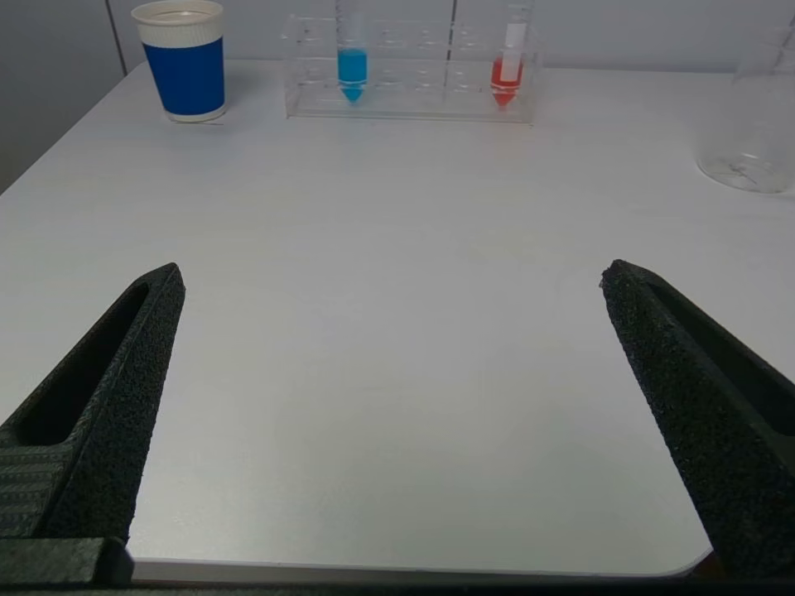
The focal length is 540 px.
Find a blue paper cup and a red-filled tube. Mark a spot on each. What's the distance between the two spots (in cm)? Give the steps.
Blue paper cup: pixel (185, 59), depth ≈ 46.3 cm
Red-filled tube: pixel (505, 79), depth ≈ 50.6 cm
Offset in the image plane ≈ 29.1 cm
Depth offset = 50.6 − 46.3 = 4.3 cm
Straight-line distance = √(offset in the image plane² + depth offset²) = √(29.1² + 4.3²) = 29.4 cm
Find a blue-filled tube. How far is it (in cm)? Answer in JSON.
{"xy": [353, 70], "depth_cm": 50.0}
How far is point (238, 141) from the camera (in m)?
0.483
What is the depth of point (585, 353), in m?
0.291
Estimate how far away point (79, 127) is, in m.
0.505
